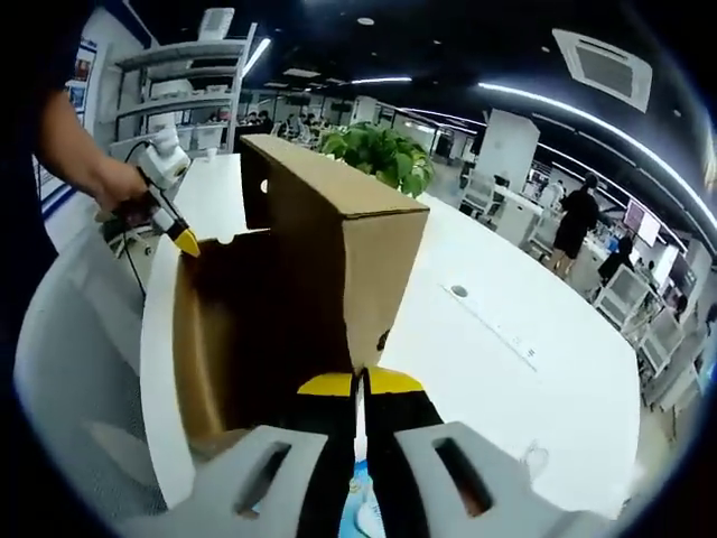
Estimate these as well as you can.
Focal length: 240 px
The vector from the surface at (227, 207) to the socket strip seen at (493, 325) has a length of 0.767 m.
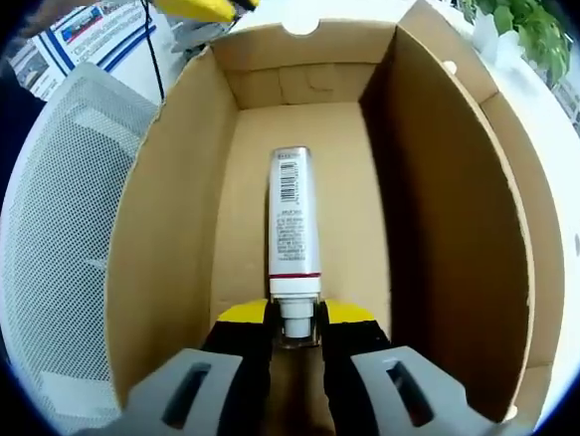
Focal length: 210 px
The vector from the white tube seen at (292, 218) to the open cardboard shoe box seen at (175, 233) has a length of 0.066 m.
